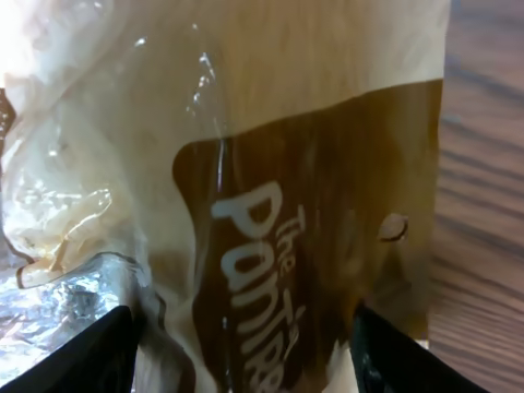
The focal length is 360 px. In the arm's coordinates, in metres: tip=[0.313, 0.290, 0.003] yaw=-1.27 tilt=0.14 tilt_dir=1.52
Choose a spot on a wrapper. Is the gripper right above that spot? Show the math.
Wrapper: pixel (223, 213)
Going straight down, the gripper lands at: (247, 325)
Error right in the image: about -0.005 m
Error up in the image: about 0.036 m
Image right, in the arm's axes = (cos(yaw), sin(yaw)) = (cos(-1.27), sin(-1.27)) = (0.296, -0.955)
Image up, in the arm's axes = (-sin(yaw), cos(yaw)) = (0.955, 0.296)
Move = error right * image right + error up * image up = -0.005 * (0.296, -0.955) + 0.036 * (0.955, 0.296) = (0.033, 0.015) m
Goal = tip + move = (0.313, 0.290) + (0.033, 0.015) = (0.346, 0.305) m
Length of the move = sqrt(0.033^2 + 0.015^2) = 0.036 m
Lined up (within 0.02 m)? 0.036 >= 0.02, so no
